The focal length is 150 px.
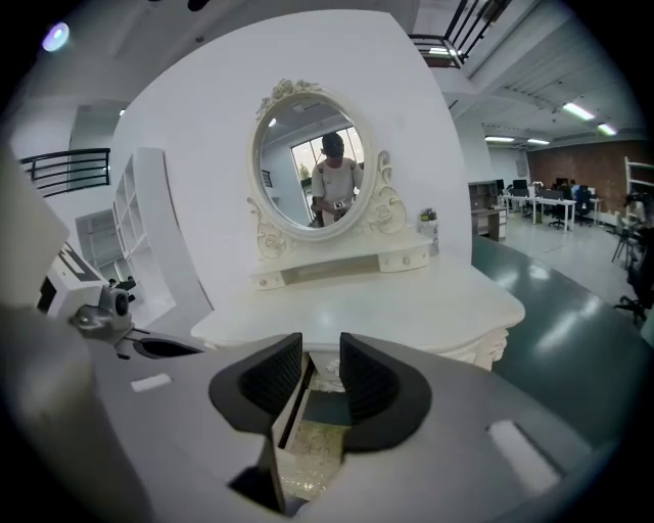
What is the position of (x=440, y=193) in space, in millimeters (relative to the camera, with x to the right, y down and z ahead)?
(442, -247, 488)

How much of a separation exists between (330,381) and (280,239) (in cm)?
57.7

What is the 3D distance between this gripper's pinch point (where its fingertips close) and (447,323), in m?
0.292

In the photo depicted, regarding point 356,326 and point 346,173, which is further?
point 346,173

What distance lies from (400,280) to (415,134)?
0.543 metres

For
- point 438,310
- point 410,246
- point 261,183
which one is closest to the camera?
point 438,310

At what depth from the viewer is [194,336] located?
1.397ft

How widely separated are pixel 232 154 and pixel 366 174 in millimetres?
638

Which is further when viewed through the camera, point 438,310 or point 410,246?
point 410,246

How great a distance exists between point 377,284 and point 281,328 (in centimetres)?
30.8

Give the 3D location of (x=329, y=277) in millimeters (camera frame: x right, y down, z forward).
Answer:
(16, 77, 612)

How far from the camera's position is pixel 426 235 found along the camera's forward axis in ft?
1.691

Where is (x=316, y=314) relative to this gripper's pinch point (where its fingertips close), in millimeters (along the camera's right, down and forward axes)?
(-18, 99, 298)

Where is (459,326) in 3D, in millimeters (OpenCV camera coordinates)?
(254, 130, 226)

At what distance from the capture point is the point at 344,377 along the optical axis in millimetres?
93

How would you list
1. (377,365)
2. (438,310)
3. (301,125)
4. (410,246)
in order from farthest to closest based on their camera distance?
(301,125) → (410,246) → (438,310) → (377,365)

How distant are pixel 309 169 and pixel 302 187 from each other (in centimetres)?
8.1

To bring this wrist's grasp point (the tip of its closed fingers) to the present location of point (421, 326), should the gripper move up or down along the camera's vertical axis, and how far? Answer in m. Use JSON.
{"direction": "down", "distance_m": 0.082}

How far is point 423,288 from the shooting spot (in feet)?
1.225

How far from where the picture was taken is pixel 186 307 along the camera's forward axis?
2.819 ft

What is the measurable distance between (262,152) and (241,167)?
119mm

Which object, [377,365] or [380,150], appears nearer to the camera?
[377,365]

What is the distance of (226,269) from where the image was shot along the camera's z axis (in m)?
0.844

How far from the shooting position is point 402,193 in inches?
20.43

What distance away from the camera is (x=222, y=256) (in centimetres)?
82.1

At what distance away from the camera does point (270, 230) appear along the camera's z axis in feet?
2.238

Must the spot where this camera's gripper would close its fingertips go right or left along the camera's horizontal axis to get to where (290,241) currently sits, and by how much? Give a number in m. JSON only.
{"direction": "left", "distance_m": 0.148}
